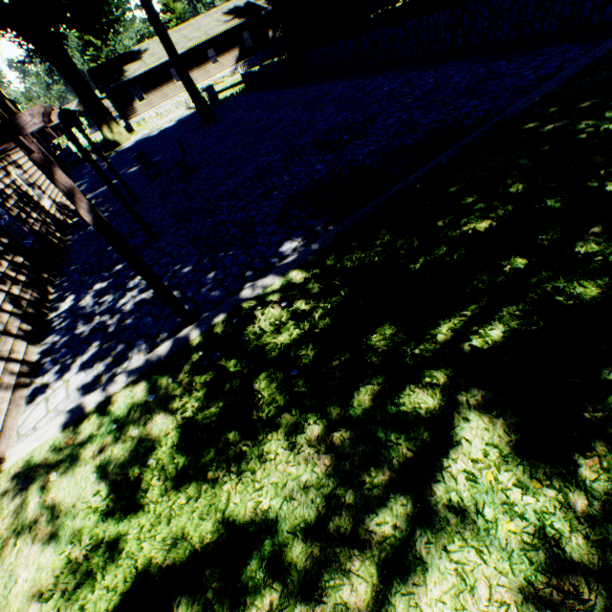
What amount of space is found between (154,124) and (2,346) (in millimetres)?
33761

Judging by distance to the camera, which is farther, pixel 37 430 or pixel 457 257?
pixel 37 430

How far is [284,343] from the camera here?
402 cm

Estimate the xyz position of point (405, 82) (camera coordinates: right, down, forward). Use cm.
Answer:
(345, -771, 1057)

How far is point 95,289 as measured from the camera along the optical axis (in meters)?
7.66

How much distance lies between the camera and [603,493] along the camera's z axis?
2076 millimetres

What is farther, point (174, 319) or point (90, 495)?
point (174, 319)

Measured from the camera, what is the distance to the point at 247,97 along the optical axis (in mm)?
22375

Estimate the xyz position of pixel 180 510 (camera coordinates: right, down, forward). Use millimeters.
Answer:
(-1222, 1985, 2975)

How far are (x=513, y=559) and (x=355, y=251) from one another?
3862 millimetres

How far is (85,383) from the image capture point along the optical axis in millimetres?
5051

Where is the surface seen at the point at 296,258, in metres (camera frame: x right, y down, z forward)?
(-0.16, -0.82, 5.30)

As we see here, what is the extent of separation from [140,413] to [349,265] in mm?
3635

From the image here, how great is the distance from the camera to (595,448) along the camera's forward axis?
2268 mm

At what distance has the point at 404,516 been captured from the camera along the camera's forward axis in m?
2.38

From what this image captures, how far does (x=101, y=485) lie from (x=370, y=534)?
3138 mm

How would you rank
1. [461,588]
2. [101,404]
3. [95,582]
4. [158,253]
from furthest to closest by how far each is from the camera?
[158,253] → [101,404] → [95,582] → [461,588]

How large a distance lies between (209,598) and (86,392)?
3775 mm

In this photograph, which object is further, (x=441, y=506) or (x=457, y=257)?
(x=457, y=257)

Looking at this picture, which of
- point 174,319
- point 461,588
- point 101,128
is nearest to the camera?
point 461,588

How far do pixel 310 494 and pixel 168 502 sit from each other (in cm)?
153

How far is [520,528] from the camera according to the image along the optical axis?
2088 millimetres

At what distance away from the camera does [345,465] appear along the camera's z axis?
9.16ft
